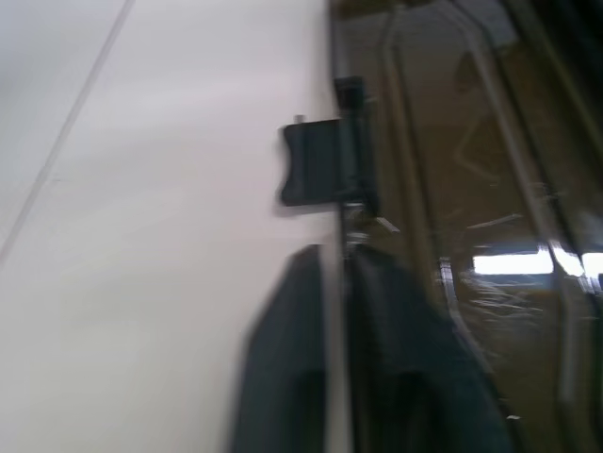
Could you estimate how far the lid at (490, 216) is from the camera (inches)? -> 4.1 inches or so.
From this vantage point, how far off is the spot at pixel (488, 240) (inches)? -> Roughly 3.9 inches.
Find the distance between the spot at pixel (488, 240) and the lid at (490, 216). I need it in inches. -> Best guess: 0.3 inches.
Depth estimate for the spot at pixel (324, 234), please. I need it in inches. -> About 4.2 inches.
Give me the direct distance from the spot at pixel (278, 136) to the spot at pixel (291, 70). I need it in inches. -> Looks like 1.4 inches.
